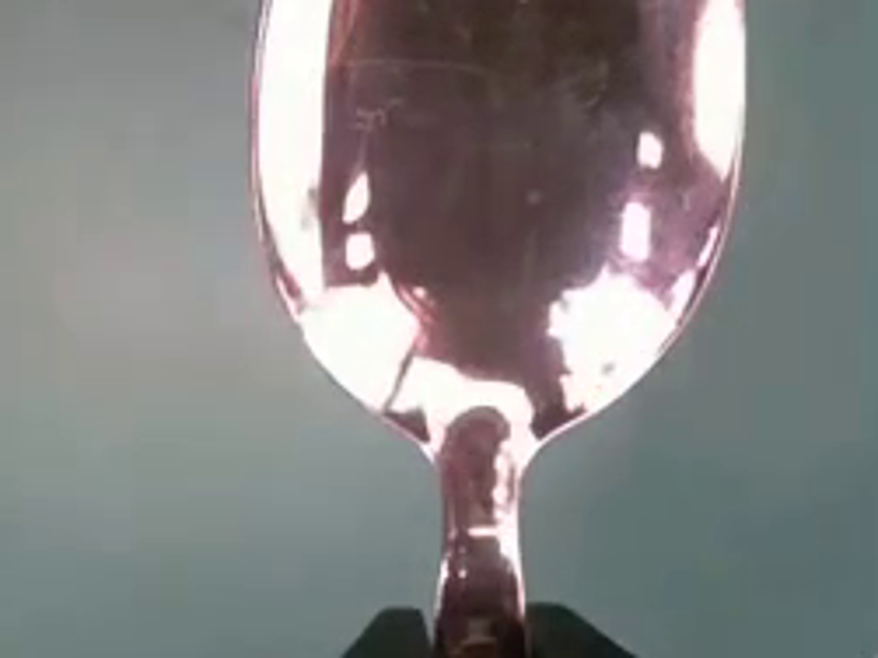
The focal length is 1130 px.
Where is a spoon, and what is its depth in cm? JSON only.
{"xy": [501, 50], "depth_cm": 9.6}
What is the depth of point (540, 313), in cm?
10.0
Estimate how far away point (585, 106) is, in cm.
9.7
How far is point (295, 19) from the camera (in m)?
0.096
